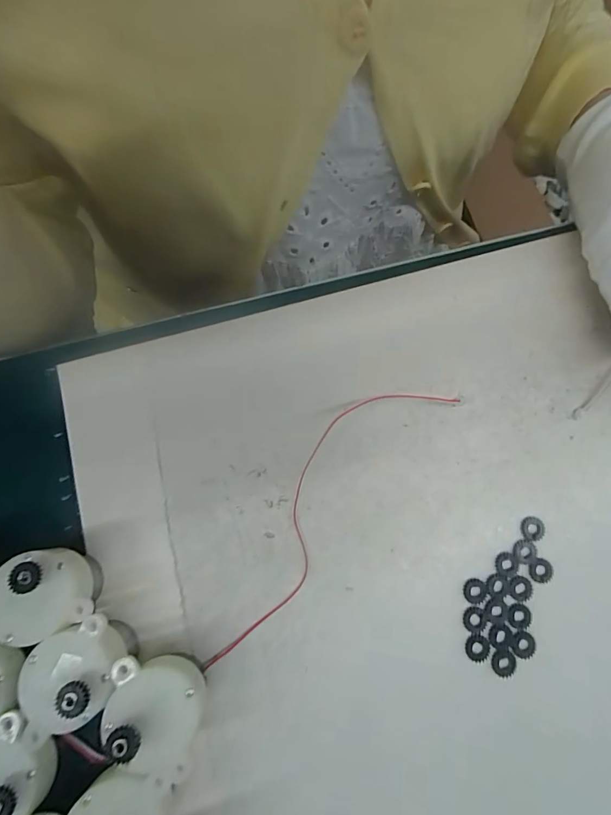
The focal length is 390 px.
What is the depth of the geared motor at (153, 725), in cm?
14.7
